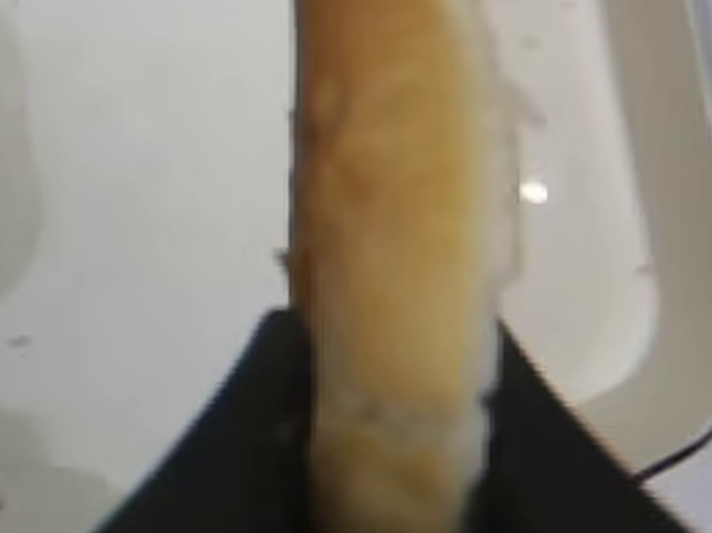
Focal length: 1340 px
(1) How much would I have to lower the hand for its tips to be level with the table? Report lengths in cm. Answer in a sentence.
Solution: The tips are 15.4 centimeters up.
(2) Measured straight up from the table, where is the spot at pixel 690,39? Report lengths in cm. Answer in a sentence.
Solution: Its height is 2.4 centimeters.
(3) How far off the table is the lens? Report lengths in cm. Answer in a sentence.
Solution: It's 26.2 centimeters up.
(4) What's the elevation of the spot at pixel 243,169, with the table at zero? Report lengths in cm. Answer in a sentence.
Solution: It's 0.0 centimeters up.
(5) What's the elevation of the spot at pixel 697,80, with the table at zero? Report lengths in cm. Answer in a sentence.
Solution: It's 2.4 centimeters up.
